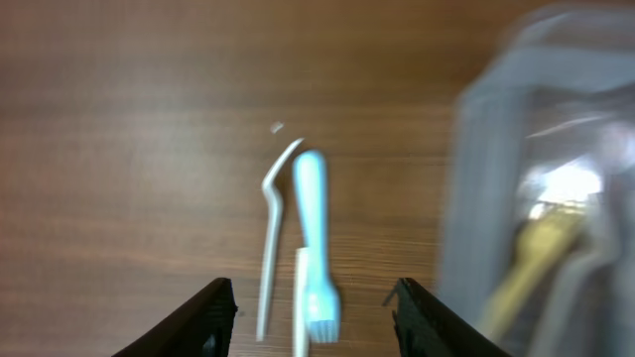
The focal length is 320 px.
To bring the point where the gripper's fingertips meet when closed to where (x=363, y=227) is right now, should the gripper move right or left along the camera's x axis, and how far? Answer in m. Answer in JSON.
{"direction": "right", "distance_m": 0.039}

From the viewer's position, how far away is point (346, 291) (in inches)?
10.50

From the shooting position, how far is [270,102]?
0.896ft

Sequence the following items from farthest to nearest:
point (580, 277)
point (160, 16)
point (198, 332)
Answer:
point (160, 16) > point (580, 277) > point (198, 332)

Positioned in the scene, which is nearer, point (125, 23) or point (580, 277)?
point (580, 277)

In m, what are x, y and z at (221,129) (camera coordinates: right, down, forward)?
(-0.082, -0.043, 0.275)

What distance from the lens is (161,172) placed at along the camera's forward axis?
27.8 centimetres

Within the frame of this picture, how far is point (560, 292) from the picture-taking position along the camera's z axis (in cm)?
25.6

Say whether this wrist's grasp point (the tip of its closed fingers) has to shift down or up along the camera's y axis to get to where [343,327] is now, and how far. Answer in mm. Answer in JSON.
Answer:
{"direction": "down", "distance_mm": 90}

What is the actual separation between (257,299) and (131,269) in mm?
114

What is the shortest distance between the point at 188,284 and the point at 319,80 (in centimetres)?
20.6

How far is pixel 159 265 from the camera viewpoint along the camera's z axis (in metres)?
0.276

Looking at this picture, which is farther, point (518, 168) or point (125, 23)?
point (125, 23)

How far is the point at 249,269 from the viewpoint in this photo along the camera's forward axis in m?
0.271

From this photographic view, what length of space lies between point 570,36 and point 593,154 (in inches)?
3.85

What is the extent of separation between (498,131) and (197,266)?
274mm

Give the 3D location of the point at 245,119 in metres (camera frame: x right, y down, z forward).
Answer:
(-0.062, -0.051, 0.274)

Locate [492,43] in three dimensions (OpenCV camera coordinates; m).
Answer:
(0.144, -0.112, 0.263)

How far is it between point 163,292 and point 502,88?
0.331 m

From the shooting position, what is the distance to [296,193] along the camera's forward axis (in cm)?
27.0

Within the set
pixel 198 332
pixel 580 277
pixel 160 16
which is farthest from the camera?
pixel 160 16

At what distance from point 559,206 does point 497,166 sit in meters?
0.059

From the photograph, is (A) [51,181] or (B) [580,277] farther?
(A) [51,181]

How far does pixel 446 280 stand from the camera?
10.30 inches

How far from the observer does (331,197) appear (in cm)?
26.9

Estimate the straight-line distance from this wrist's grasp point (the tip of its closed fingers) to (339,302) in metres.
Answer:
0.185

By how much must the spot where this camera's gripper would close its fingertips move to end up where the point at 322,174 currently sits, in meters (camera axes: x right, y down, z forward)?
(0.005, -0.038, 0.171)
